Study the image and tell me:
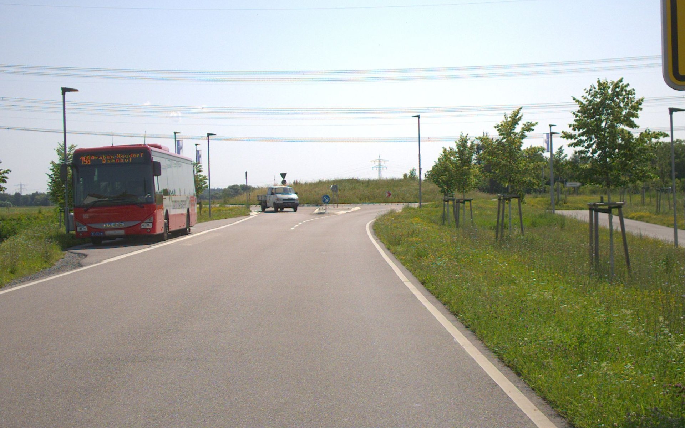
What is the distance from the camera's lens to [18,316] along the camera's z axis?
14.8m

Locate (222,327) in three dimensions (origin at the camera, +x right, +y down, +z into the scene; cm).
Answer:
(-132, 132, 1369)

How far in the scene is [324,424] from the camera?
315 inches

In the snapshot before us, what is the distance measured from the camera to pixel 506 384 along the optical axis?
384 inches

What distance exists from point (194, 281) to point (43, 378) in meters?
10.3

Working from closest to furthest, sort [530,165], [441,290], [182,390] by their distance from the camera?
1. [182,390]
2. [441,290]
3. [530,165]

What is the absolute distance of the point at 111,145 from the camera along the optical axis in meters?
37.2

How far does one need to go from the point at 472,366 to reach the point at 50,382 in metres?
3.60

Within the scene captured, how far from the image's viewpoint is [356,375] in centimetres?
1016

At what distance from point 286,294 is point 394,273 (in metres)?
5.25

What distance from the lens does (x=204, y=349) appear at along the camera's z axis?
11703mm

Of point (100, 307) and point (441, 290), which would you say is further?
point (441, 290)

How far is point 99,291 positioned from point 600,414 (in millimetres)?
11962

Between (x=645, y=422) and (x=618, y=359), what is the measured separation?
209cm

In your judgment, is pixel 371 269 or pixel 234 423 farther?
pixel 371 269

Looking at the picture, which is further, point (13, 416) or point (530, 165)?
point (530, 165)

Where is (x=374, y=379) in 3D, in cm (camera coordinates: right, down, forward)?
(28, 137, 995)

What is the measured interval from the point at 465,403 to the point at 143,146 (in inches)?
1154

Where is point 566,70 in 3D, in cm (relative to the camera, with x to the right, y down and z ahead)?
(163, -100, 881)

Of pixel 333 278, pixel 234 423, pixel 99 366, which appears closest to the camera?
pixel 234 423

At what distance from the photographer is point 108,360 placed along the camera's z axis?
35.7 ft

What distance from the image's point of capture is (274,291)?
18.6 m

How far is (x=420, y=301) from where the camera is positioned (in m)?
17.2
